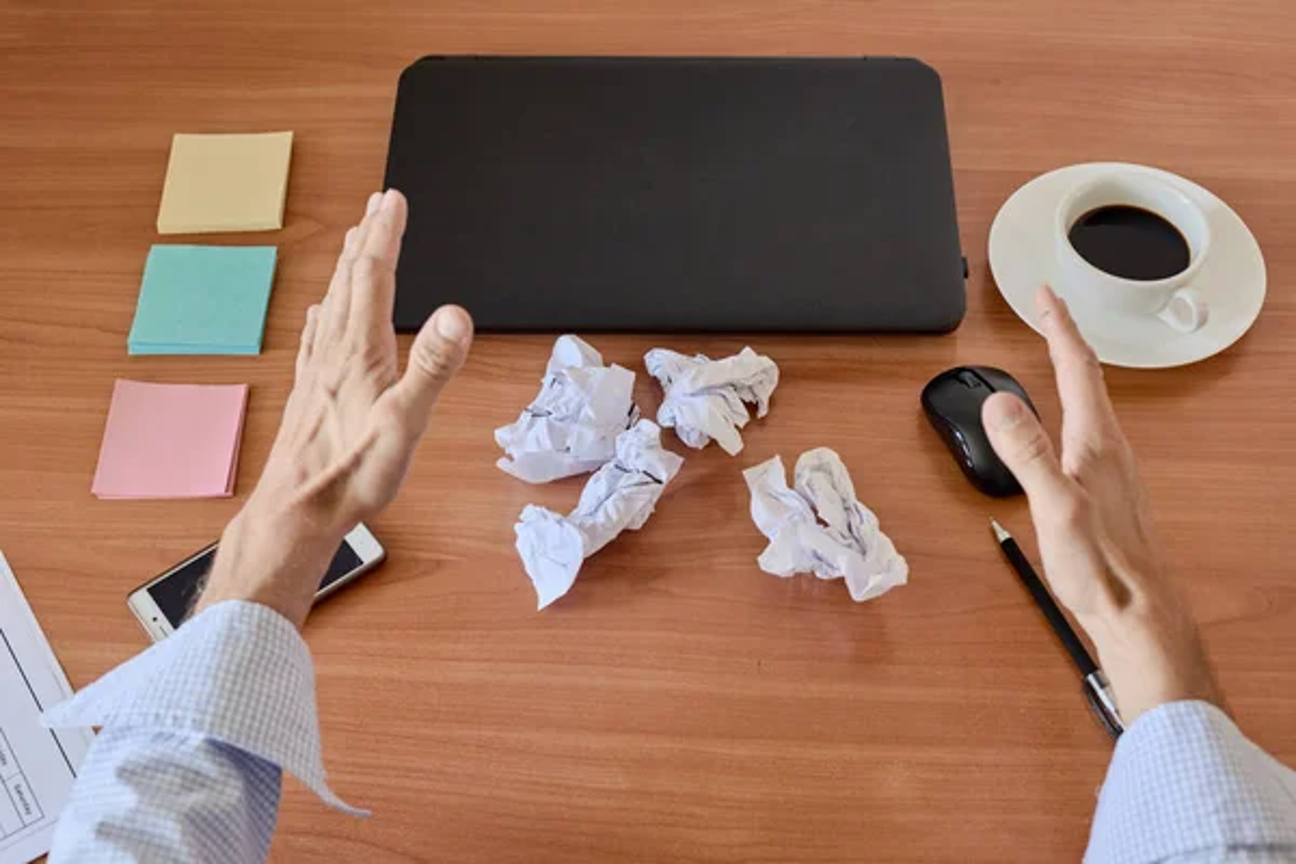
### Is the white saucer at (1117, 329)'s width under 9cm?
no

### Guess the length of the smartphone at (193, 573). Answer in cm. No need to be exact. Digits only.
14

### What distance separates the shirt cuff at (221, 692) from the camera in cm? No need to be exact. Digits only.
79

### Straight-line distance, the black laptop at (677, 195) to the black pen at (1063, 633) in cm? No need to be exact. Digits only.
35

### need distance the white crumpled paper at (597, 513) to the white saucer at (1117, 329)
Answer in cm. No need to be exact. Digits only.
32

